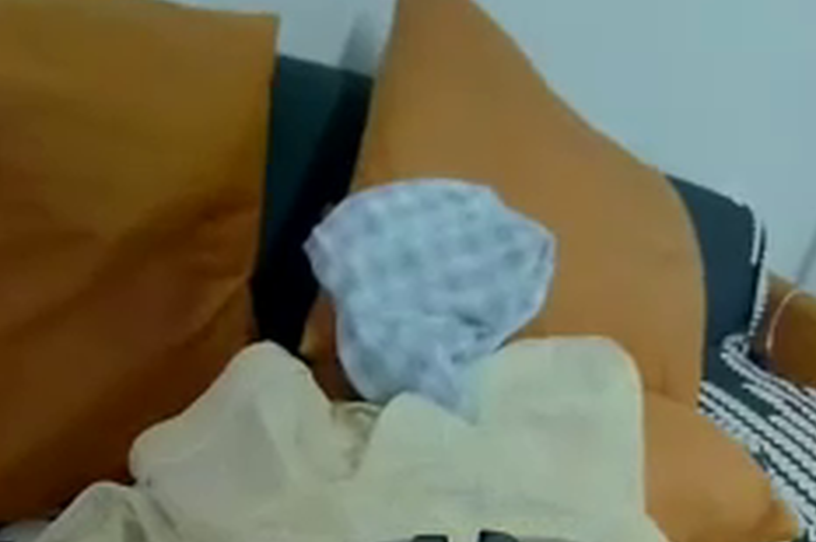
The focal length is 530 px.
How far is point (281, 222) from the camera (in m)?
0.472
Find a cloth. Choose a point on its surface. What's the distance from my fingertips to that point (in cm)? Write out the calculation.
Where the fingertips would meet: at (480, 516), depth ≈ 11.0 cm
Cloth: at (429, 274), depth ≈ 29.5 cm
Forward = object depth - fingertip depth = 29.5 - 11.0 = 18.5 cm
Right of the fingertips ≈ -1.7 cm
Down from the fingertips ≈ -5.3 cm
Straight-line distance = √(forward² + right² + down²) = √(18.5² + (-1.7)² + (-5.3)²) = 19.3 cm
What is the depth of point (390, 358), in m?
0.279
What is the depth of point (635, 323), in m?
0.453
